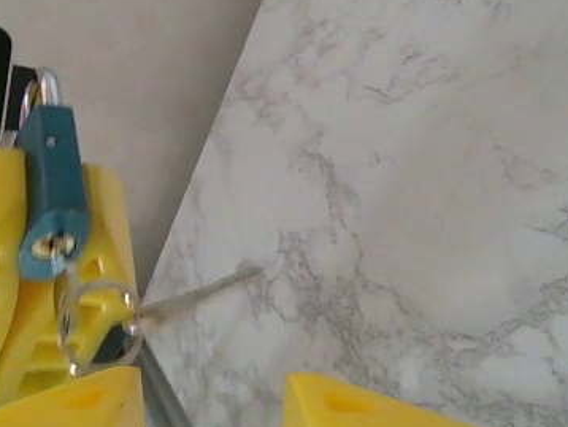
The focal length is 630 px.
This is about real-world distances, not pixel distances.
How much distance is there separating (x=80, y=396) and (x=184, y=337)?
1.425ft

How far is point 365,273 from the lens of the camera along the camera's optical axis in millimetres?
342

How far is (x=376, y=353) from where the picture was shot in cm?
31.7

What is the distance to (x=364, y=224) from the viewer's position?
0.356m

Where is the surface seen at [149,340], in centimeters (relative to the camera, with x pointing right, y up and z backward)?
(-12.2, -11.5, -56.6)

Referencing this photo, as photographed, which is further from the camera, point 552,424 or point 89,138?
point 89,138

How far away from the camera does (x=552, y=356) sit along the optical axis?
0.791ft

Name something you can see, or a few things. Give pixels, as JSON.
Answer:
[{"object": "key ring", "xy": [95, 316]}]

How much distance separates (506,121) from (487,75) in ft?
0.101

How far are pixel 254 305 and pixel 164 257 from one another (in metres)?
0.196

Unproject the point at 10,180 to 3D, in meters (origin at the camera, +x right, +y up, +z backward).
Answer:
(-0.050, 0.006, -0.109)

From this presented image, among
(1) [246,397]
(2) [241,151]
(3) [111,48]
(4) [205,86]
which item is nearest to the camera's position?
(1) [246,397]

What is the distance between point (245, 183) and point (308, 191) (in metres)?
0.097

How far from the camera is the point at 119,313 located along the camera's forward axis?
0.426 feet

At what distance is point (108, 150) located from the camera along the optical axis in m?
0.634

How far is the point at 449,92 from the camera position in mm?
329

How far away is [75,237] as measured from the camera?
0.108m

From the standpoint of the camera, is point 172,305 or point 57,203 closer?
point 57,203
